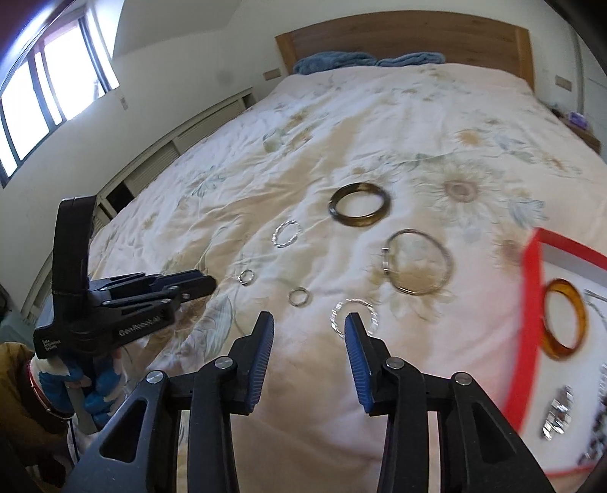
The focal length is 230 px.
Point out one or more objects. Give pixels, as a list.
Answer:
- red tray (531, 303)
- amber bangle (565, 319)
- smaller twisted hoop (287, 234)

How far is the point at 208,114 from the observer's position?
1.44m

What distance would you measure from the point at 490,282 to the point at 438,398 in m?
0.17

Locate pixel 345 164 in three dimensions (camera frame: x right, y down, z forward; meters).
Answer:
(0.060, -0.153, 0.356)

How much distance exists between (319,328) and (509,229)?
230 millimetres

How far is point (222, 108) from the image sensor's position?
1.54m

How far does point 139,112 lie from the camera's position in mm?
958

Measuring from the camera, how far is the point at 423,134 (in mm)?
366

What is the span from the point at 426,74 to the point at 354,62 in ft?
1.56

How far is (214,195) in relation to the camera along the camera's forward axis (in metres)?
0.40

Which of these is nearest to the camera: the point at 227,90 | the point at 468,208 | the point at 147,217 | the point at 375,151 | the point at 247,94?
the point at 468,208

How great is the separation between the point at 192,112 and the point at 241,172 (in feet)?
4.74

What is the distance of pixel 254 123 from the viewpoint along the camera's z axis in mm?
771

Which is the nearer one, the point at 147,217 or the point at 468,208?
the point at 468,208

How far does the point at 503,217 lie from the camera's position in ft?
0.64

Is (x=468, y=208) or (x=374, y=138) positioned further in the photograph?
(x=374, y=138)

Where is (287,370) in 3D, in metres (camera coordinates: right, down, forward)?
(-0.017, 0.091, 0.174)

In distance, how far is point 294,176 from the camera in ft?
1.14
